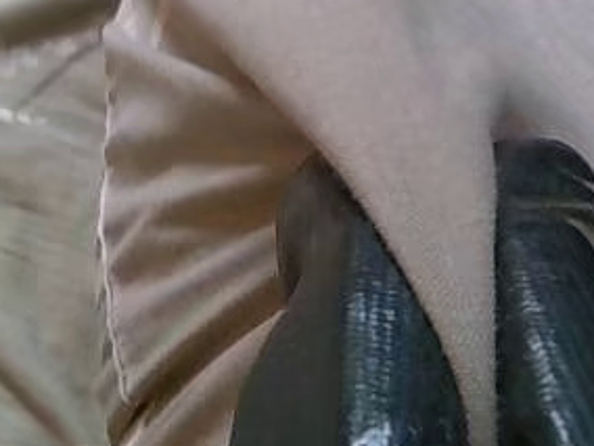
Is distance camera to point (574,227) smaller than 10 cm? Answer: Yes
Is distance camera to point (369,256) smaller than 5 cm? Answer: No
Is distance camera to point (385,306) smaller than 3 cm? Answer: No
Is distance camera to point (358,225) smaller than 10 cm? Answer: Yes
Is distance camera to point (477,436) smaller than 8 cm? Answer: Yes
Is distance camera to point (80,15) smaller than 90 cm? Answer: Yes
